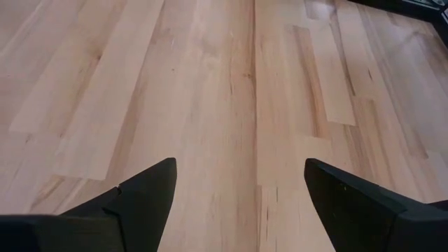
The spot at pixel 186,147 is 0.0 inches above the table.
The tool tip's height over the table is 4.4 inches.
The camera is 8.3 inches above the table.
